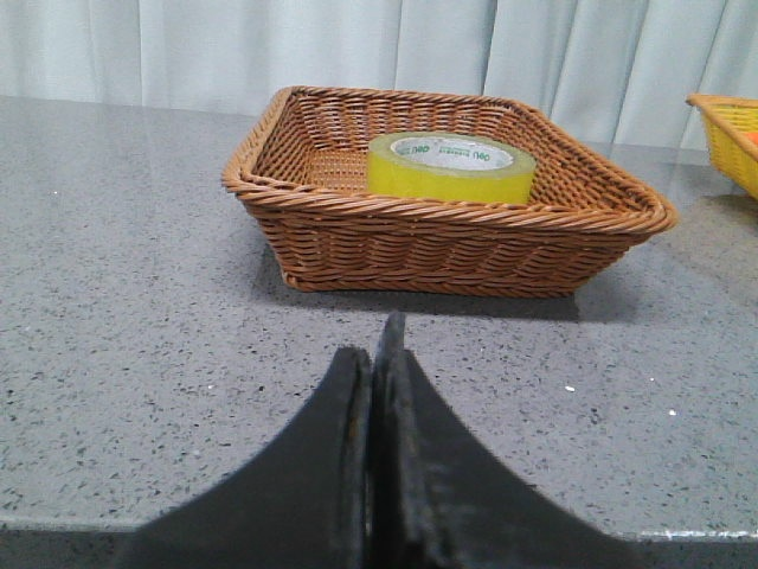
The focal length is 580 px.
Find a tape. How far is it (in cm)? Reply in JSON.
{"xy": [411, 165], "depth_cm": 35.2}
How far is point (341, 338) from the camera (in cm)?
28.8
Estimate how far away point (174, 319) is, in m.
0.29
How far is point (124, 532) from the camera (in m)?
0.18
